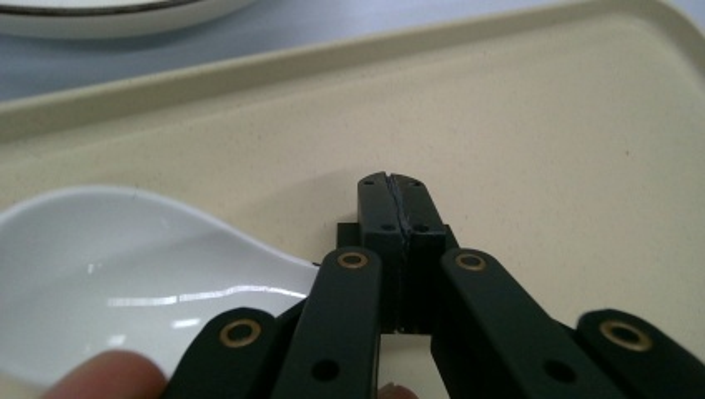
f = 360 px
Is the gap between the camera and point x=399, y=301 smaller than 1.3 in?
no
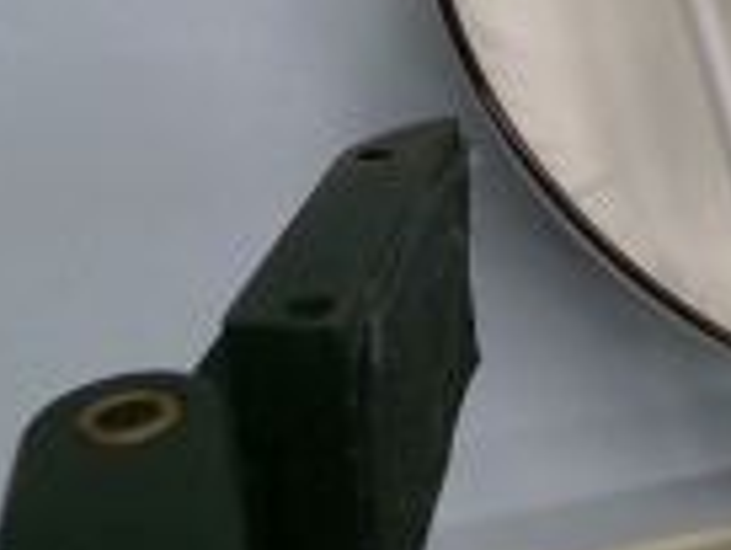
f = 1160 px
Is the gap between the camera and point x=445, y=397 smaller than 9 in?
yes
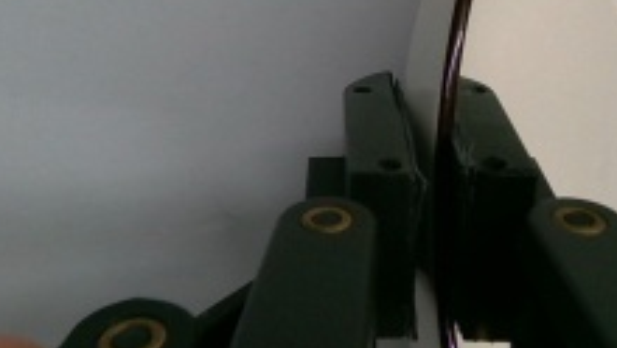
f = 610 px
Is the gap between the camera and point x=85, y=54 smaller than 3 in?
no
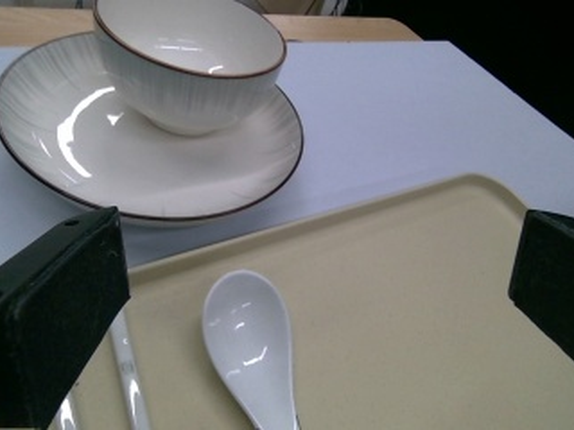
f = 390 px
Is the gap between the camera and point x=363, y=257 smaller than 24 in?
yes
